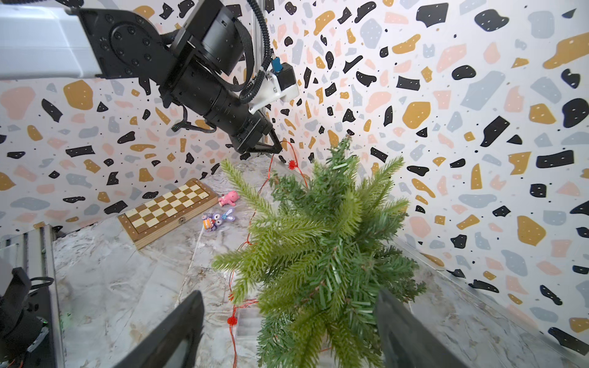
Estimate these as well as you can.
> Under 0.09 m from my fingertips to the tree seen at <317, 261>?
no
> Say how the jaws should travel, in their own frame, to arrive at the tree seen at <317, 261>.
0.027 m right, 0.074 m down and 0.093 m forward
